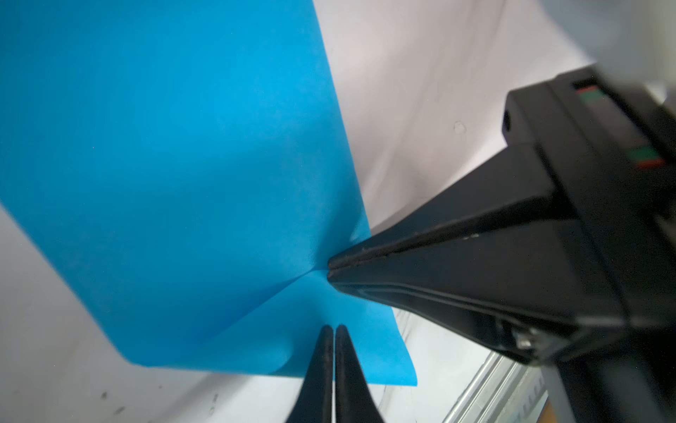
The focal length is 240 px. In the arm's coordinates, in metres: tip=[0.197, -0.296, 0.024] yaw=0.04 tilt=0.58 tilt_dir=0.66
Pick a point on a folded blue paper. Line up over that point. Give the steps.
Folded blue paper: at (182, 165)
Going straight down, the gripper lands at: (318, 324)
Offset right in the picture: about -0.045 m
Offset up in the picture: about 0.065 m
Picture right, in the arm's axes = (cos(yaw), sin(yaw)) = (cos(0.04), sin(0.04)) = (0.999, 0.040)
Picture up, in the arm's axes = (-sin(yaw), cos(yaw)) = (-0.040, 0.999)
Move = offset right * picture right + offset up * picture up = -0.045 * (0.999, 0.040) + 0.065 * (-0.040, 0.999) = (-0.048, 0.063) m
Target = tip + move = (0.197, -0.296) + (-0.048, 0.063) = (0.149, -0.233) m
Length of the move = sqrt((-0.048)^2 + 0.063^2) = 0.079 m
Lined up before moving (within 0.02 m)? 0.079 >= 0.02, so no
